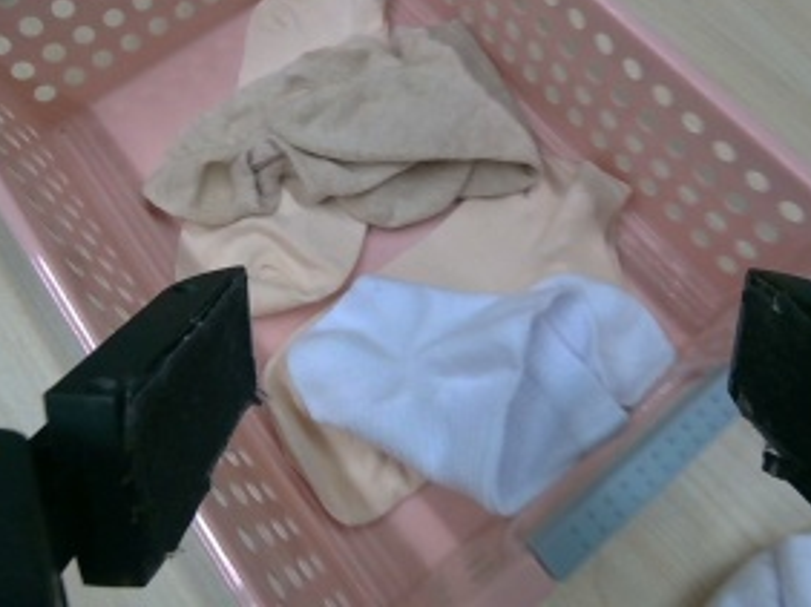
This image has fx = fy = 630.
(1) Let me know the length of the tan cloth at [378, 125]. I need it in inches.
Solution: Roughly 6.6 in
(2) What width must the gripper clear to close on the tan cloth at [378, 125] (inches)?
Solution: Roughly 3.1 in
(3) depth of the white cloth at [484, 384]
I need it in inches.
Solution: Roughly 8.9 in
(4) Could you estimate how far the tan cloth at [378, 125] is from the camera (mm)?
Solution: Roughly 272 mm
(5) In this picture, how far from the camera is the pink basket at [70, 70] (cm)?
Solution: Roughly 28.5 cm
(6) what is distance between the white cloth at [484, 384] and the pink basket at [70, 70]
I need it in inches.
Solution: Roughly 9.3 in
